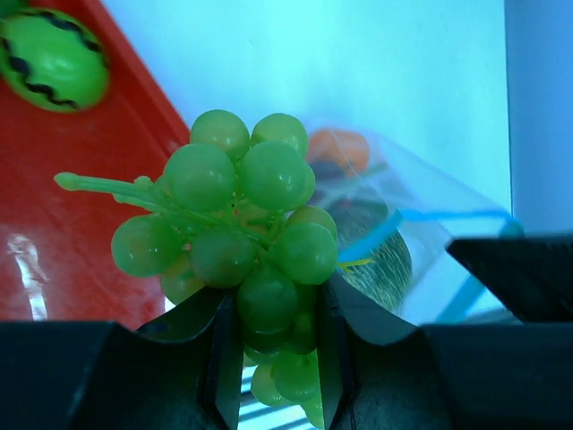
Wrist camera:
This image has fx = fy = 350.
Prompt: Depth comparison between pixel (192, 89) and pixel (37, 280): which is farther?
Response: Between pixel (192, 89) and pixel (37, 280), the one lying at greater depth is pixel (192, 89).

Prompt: Depth to pixel (186, 388), please. [cm]
Response: Relative to the camera, pixel (186, 388) sits at a depth of 5.6 cm.

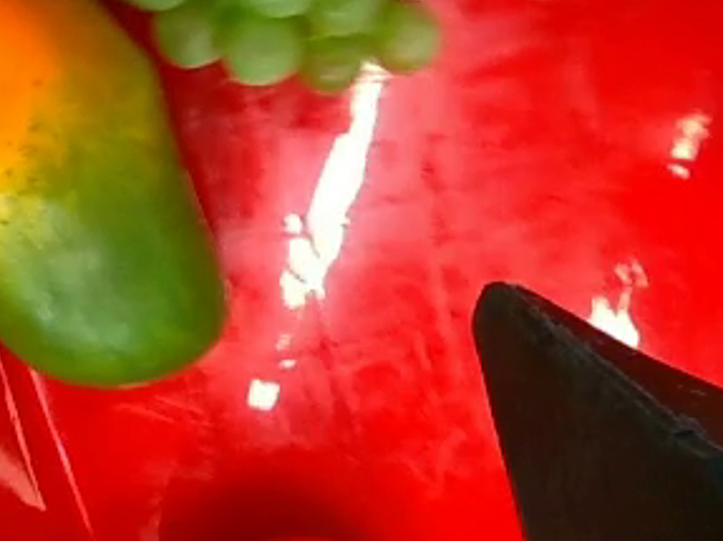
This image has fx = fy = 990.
Prompt: Depth comparison between pixel (618, 411) and pixel (235, 509): which is farther?
Response: Between pixel (618, 411) and pixel (235, 509), the one lying at greater depth is pixel (235, 509).

Prompt: Depth to pixel (391, 275), please. [cm]
Response: Relative to the camera, pixel (391, 275) sits at a depth of 28.2 cm.

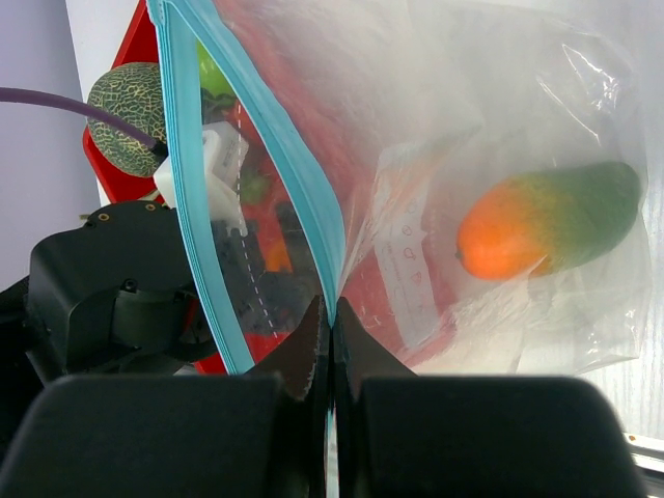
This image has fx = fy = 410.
Prompt: Depth comparison between pixel (608, 343) and pixel (372, 361): which is farther?
Response: Between pixel (608, 343) and pixel (372, 361), the one lying at greater depth is pixel (608, 343).

Prompt: Depth to pixel (24, 47), please. [cm]
Response: Relative to the camera, pixel (24, 47) sits at a depth of 62.4 cm.

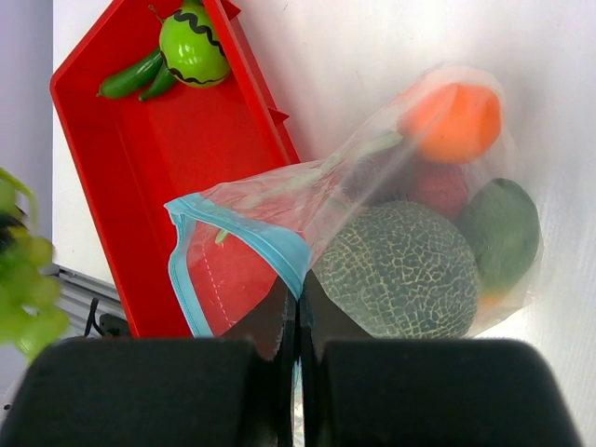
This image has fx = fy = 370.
Prompt: Depth comparison between pixel (0, 185) and pixel (579, 317): which is farther?
Response: Between pixel (0, 185) and pixel (579, 317), the one lying at greater depth is pixel (579, 317).

Prompt: Depth to pixel (419, 242), please. [cm]
Response: Relative to the camera, pixel (419, 242) sits at a depth of 21.6 cm.

